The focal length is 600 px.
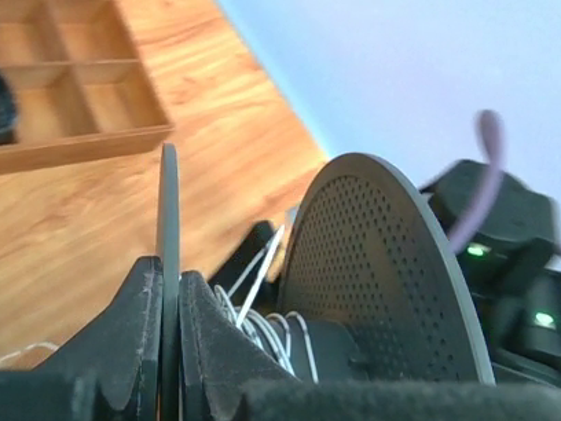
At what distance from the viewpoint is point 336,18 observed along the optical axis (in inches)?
33.22

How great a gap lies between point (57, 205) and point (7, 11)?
215 millimetres

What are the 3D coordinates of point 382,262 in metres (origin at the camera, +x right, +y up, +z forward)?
(0.030, -0.015, 0.186)

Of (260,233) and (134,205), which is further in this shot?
(134,205)

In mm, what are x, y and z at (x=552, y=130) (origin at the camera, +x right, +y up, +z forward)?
(312, 95, 756)

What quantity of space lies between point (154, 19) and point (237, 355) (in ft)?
2.375

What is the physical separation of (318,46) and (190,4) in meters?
0.195

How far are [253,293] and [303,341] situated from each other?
0.149 meters

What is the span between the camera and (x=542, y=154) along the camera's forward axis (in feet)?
2.538

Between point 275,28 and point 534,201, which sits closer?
point 534,201

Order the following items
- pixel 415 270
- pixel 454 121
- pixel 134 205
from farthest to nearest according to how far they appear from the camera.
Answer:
1. pixel 454 121
2. pixel 134 205
3. pixel 415 270

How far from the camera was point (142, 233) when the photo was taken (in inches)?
23.44

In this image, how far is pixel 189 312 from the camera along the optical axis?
0.106 meters

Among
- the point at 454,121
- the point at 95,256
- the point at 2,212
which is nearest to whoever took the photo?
the point at 2,212

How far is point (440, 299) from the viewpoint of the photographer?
162 millimetres

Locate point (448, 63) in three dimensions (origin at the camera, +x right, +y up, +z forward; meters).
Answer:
(0.207, 0.184, 0.789)

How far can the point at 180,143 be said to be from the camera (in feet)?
2.239

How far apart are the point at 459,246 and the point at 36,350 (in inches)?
13.54

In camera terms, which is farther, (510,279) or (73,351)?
(510,279)

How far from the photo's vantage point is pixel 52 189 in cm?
54.7

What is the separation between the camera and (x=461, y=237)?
0.328 meters

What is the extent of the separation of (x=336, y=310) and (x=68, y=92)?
457mm

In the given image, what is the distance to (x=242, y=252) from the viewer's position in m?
0.366
